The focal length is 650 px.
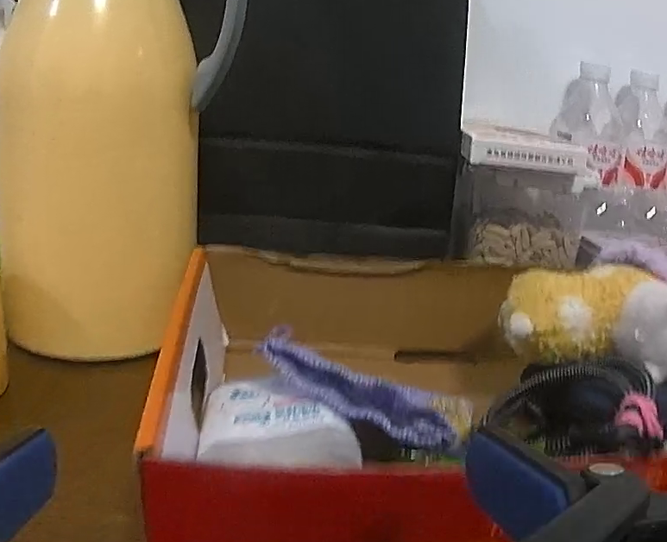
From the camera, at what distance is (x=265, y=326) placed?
423mm

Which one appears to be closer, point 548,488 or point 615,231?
point 548,488

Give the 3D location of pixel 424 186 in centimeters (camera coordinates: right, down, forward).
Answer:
(7.6, -6.9, 52.7)

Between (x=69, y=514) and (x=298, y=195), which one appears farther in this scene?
(x=298, y=195)

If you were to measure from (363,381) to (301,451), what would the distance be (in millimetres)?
41

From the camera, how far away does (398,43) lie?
49.5 centimetres

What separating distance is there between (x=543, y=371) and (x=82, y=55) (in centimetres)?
31.7

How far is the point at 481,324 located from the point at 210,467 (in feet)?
0.936

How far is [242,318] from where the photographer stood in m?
0.419

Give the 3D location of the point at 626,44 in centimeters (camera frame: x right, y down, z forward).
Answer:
(32.0, -24.0, 61.3)

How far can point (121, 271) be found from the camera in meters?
0.381

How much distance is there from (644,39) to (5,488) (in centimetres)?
71.1

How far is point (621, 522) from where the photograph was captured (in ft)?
0.266

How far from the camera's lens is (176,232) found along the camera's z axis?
407 mm

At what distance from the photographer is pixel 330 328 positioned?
429 millimetres

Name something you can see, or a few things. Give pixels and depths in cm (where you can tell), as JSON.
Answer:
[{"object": "white tissue pack", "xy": [276, 427], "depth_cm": 25.2}, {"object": "purple knitted cloth", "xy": [362, 388], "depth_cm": 26.5}, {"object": "pink tie", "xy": [641, 415]}, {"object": "black paper bag", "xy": [336, 78], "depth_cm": 50.6}, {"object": "yellow thermos jug", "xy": [103, 129], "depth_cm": 35.4}, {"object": "seed jar", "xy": [522, 207], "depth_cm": 53.0}]

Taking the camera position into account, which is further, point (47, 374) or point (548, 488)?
point (47, 374)

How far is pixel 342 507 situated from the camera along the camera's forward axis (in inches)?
7.85
